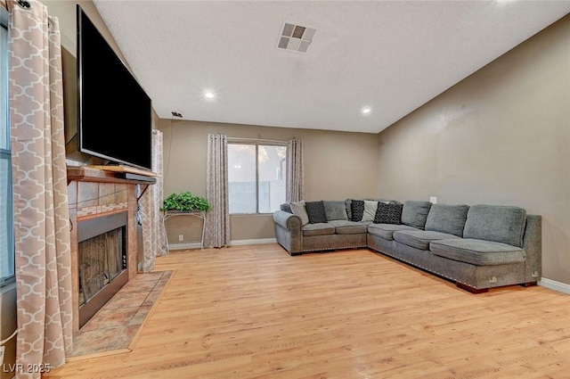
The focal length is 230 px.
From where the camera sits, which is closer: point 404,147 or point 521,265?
point 521,265

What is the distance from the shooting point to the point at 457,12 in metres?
2.22

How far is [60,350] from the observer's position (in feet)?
4.54

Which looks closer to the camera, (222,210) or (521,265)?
(521,265)

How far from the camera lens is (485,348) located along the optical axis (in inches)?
61.9

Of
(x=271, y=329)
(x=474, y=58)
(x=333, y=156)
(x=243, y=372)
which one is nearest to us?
(x=243, y=372)

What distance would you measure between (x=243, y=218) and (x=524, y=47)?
478 centimetres

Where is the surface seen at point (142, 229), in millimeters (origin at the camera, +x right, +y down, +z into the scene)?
(-1990, 558, 3160)

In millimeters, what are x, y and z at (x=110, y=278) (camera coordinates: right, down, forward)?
(-1789, 915, 2332)

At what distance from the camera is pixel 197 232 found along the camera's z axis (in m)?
4.39

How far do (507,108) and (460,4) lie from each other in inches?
62.1

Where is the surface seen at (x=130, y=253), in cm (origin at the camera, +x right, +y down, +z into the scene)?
(-188, 78, 276)

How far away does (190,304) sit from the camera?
220 centimetres

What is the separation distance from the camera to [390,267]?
3.22 meters

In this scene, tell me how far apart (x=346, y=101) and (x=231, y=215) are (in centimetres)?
307

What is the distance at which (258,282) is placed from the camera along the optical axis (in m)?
2.76

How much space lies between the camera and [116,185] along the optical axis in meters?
2.44

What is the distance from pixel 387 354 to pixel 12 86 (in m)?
2.70

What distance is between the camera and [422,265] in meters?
3.03

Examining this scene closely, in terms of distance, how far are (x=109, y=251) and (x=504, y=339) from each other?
3.55 m

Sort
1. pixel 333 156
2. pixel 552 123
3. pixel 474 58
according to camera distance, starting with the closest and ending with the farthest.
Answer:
1. pixel 552 123
2. pixel 474 58
3. pixel 333 156

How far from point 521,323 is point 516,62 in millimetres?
2941

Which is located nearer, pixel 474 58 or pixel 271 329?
pixel 271 329
